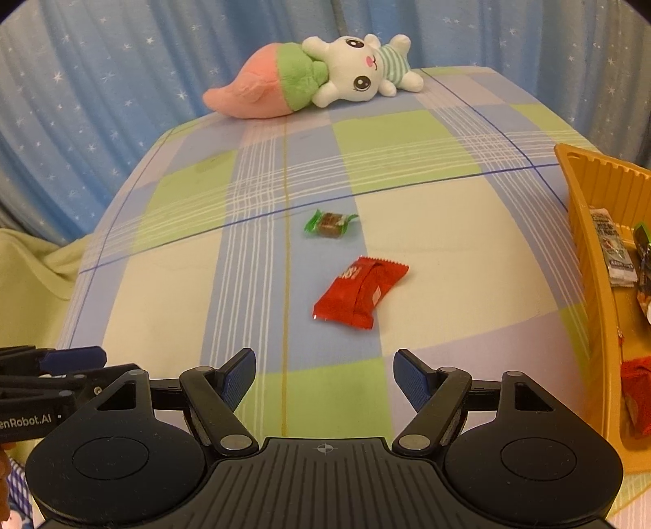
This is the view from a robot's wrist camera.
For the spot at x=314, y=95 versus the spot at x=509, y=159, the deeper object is the spot at x=314, y=95.
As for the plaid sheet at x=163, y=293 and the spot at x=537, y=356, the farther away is the plaid sheet at x=163, y=293.
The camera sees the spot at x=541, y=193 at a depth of 25 centimeters.
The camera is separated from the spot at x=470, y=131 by 34 centimeters.
